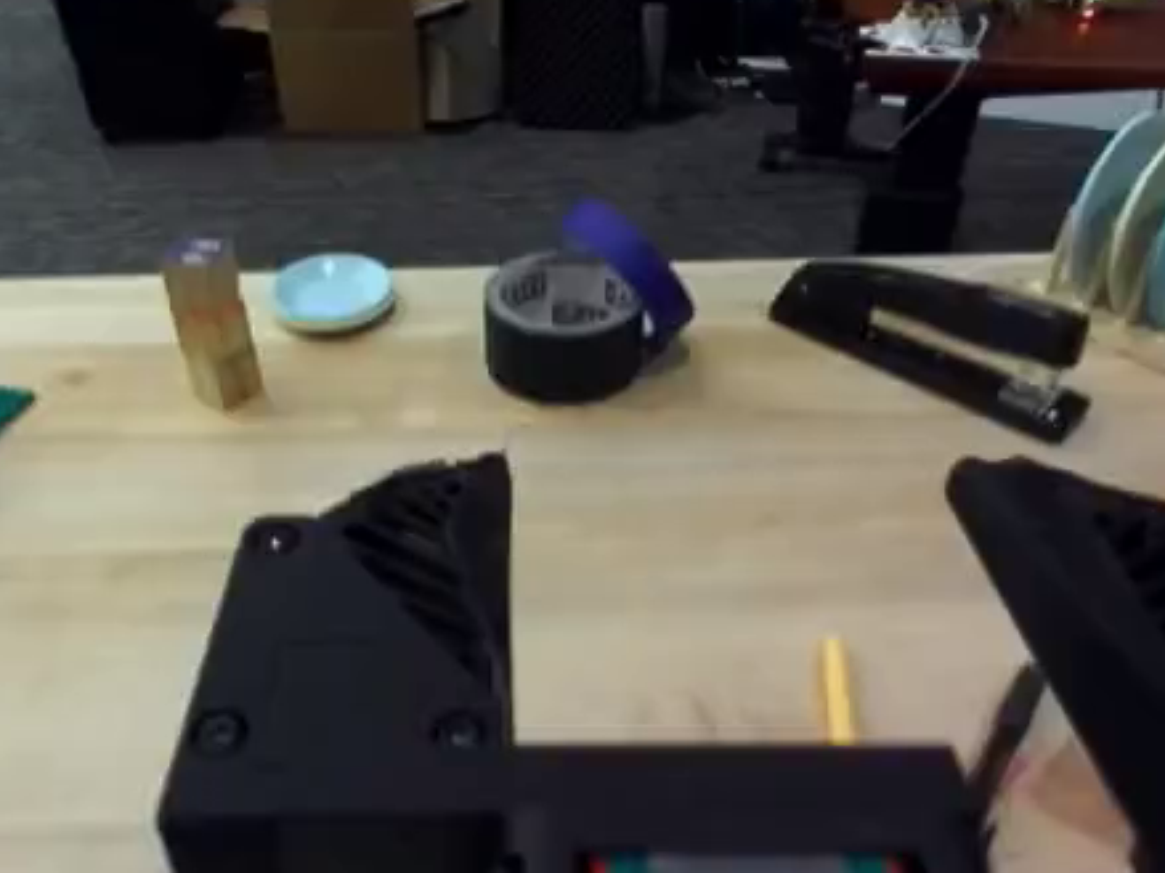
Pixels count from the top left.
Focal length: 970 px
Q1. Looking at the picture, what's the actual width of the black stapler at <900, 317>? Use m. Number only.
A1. 0.062

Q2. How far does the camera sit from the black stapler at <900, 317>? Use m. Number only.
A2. 0.559

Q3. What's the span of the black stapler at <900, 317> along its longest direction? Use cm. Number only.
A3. 15.7

